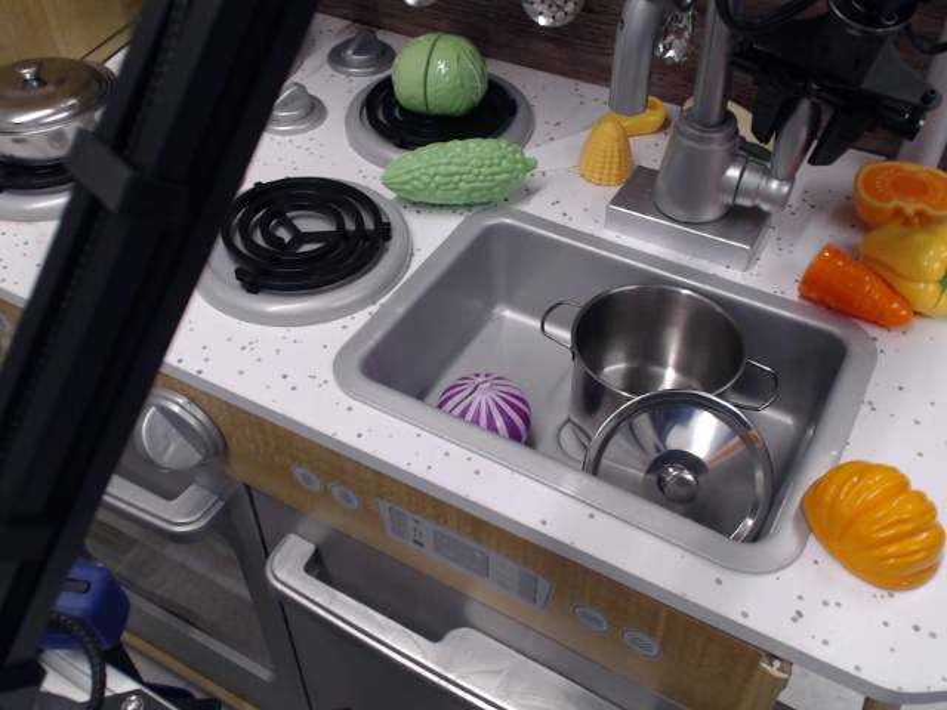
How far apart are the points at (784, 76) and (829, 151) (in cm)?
5.1
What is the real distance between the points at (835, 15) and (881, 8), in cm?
2.0
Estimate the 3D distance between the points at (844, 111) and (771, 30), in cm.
5.5
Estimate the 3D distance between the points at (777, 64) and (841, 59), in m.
0.04
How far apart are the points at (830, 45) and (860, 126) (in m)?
0.05
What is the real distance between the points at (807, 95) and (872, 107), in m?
0.03
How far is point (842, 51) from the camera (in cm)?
43.0
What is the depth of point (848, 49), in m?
0.43
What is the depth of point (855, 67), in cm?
44.6
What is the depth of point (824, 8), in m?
0.41
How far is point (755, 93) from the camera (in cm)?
47.4
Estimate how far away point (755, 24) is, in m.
0.46
